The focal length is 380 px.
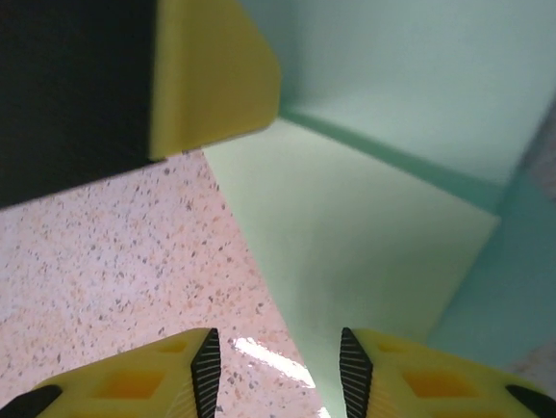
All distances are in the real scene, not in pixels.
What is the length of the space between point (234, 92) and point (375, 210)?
6.4cm

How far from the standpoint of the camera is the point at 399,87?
110 mm

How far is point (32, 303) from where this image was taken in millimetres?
246

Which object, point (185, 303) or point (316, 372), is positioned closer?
point (316, 372)

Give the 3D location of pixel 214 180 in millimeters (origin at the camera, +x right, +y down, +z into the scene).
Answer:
(-28, -13, 170)

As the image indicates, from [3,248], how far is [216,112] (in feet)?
0.934

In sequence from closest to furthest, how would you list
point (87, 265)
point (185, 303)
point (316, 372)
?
1. point (316, 372)
2. point (185, 303)
3. point (87, 265)

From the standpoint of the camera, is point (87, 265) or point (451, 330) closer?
point (451, 330)

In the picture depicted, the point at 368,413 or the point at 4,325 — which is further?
the point at 4,325

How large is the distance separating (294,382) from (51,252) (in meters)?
0.184

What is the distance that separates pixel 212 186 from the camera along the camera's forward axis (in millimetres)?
170

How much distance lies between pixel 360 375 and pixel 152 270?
137 millimetres

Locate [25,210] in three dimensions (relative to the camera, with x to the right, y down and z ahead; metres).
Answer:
(-0.178, 0.001, 0.261)

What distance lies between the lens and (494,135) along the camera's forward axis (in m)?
0.107

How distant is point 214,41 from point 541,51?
0.091m

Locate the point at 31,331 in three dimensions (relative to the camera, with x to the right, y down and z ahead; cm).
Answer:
(-16.2, 8.1, 24.4)

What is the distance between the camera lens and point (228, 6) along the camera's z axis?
0.066 metres

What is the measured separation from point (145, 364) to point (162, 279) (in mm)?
117

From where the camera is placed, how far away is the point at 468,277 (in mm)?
113

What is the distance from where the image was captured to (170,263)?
180 mm

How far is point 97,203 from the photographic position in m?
0.216

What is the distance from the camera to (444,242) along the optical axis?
0.114 meters

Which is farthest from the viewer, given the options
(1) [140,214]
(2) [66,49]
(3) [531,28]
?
(1) [140,214]
